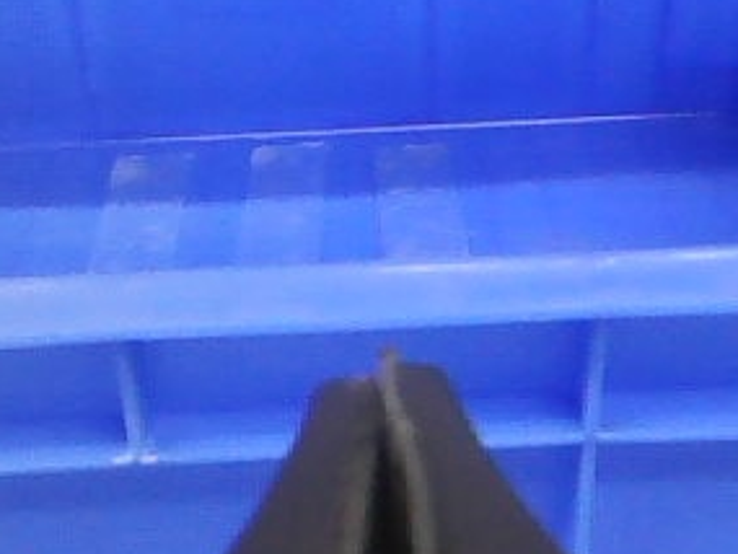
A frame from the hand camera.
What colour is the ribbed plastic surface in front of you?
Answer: It is blue.
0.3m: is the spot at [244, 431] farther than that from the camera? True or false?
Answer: False.
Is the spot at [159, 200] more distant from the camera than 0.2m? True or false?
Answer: True.
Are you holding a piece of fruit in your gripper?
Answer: No, there is no fruit in my gripper.
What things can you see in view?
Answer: A ribbed plastic container and dark gripper fingers.
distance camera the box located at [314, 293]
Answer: 0.178m.
